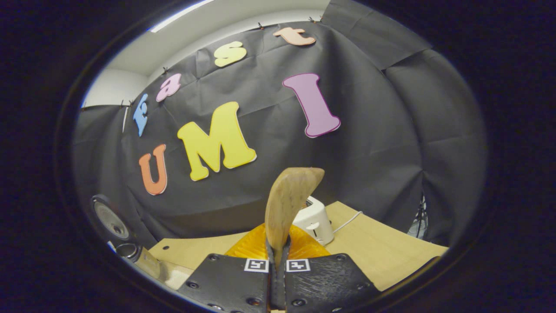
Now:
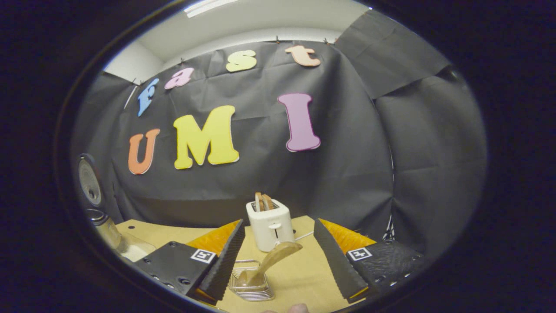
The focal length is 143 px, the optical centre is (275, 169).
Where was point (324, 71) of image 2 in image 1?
[322, 48]
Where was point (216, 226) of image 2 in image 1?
[249, 229]
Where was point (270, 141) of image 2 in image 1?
[287, 131]
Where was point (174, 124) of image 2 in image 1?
[178, 135]
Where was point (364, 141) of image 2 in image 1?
[383, 114]
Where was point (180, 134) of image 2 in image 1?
[188, 145]
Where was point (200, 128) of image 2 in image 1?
[207, 132]
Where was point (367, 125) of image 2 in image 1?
[383, 97]
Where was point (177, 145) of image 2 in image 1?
[187, 156]
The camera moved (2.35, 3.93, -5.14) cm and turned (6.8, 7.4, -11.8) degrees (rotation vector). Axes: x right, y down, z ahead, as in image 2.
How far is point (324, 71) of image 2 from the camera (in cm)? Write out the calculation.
In image 1: (322, 48)
Lens distortion: too large to triangulate
Depth by eye ~ 61.2 cm
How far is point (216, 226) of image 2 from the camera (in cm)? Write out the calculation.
In image 1: (249, 229)
Lens distortion: too large to triangulate
Depth by eye ~ 60.5 cm
